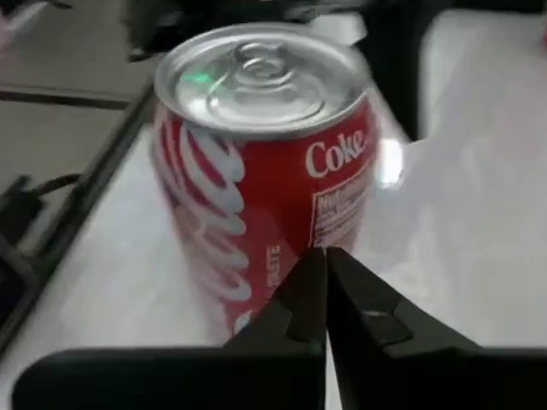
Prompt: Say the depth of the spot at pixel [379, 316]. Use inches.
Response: 2.6 inches

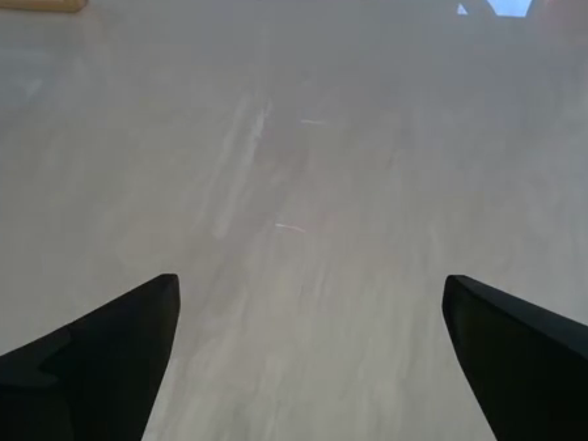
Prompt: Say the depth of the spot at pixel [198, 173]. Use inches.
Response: 8.9 inches

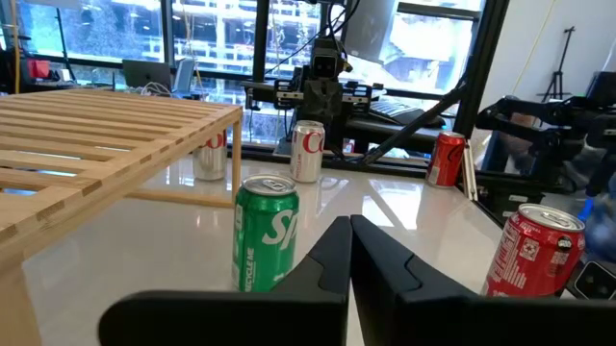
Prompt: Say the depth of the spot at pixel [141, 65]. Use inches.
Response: 91.7 inches

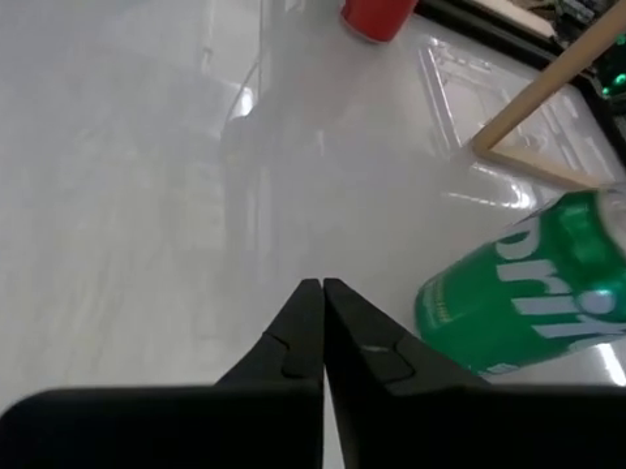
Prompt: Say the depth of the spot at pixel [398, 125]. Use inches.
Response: 14.4 inches

